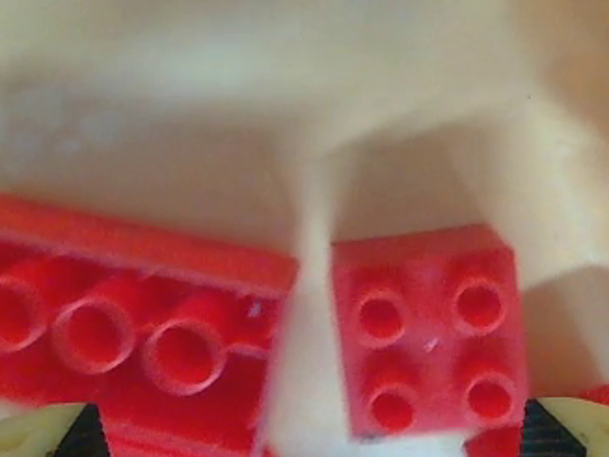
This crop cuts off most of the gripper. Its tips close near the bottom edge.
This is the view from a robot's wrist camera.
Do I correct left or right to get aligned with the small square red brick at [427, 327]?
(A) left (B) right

(B)

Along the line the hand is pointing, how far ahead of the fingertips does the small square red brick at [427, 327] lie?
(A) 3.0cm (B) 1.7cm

(A)

